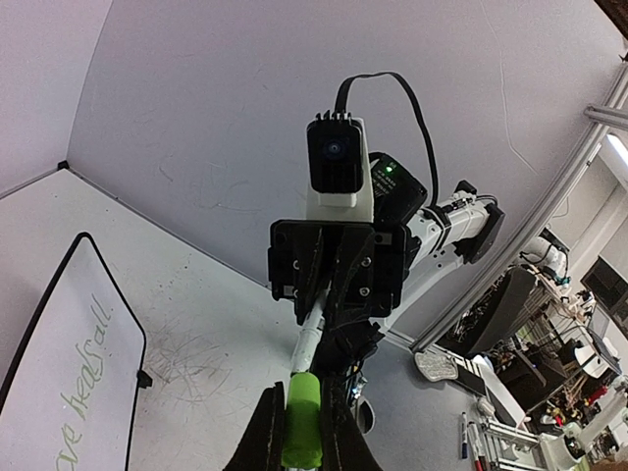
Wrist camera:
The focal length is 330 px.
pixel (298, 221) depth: 0.246 metres
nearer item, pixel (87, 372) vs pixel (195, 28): Pixel (87, 372)
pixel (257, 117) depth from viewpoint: 0.627 metres
